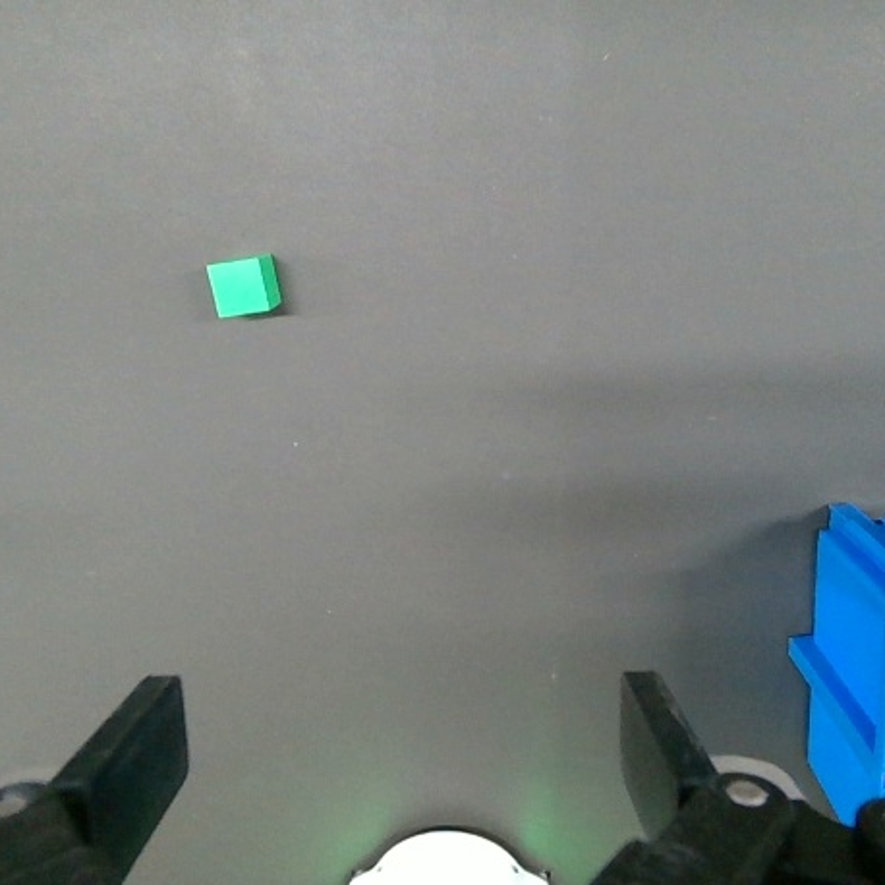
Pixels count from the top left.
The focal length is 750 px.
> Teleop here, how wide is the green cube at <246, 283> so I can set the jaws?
4.3 cm
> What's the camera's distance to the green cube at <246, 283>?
49.3 cm
